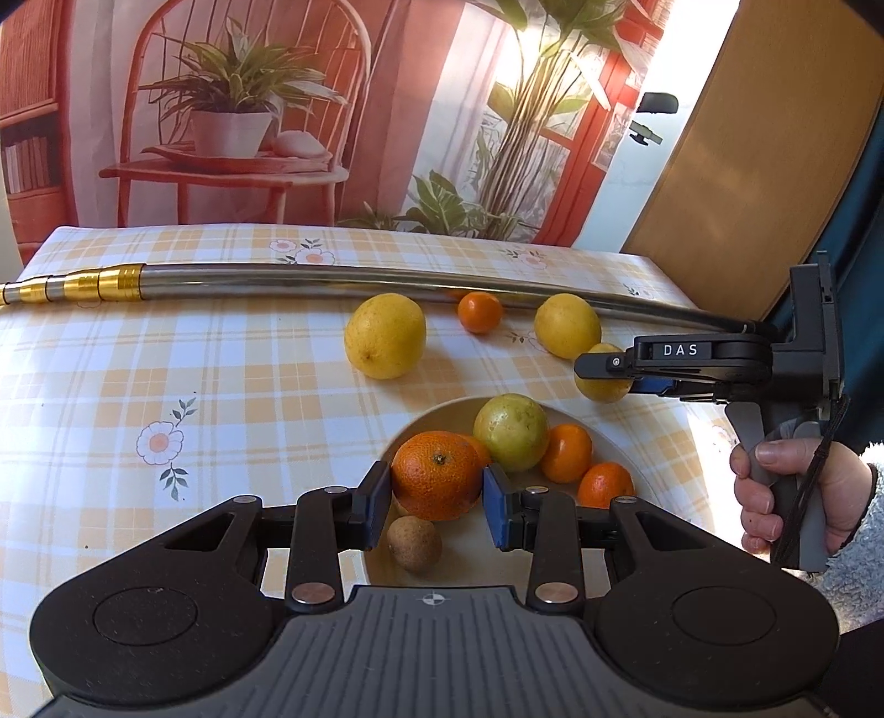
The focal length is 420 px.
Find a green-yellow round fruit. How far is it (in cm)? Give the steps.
Pixel: (385, 335)
Edge pixels: (384, 294), (384, 379)
Span in pixels = 379 - 294 = 85 px
Real span: about 5.6 cm
Depth = focal length * real span / span in pixels = 420 * 5.6 / 85 = 27.7 cm
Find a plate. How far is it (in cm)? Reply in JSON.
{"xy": [471, 559], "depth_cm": 20.9}
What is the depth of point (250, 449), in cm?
22.2
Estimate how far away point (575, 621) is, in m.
0.05
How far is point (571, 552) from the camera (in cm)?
7.3
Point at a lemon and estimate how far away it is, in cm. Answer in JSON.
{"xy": [566, 322], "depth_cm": 33.2}
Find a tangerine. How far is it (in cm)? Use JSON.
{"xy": [437, 472], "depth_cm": 14.3}
